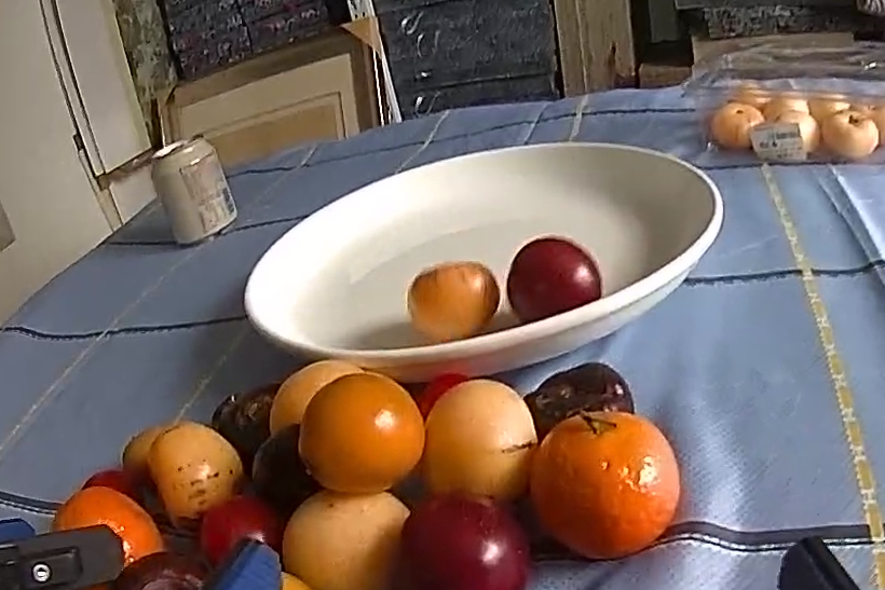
### If the camera focused exactly on the mandarin at <606, 484>, would the dark red plum be blurred because it lies behind the focus or in front of the focus?
Behind the focus.

### If they were matching objects, which would take up fewer pixels in this wrist-camera shot, the mandarin at <606, 484> or the pale orange fruit at <452, 299>?
The pale orange fruit.

### Scanning this photo from top to bottom, which do you reach first, the dark red plum or the mandarin at <606, 484>?
The dark red plum.

### Say the mandarin at <606, 484> is blown rightward. Does it drift toward the middle or the edge of the image?
The edge.

### Which way, right or left in the camera view, would the mandarin at <606, 484> need to slide to close the horizontal gap with the pale orange fruit at <452, 299>?
Left.

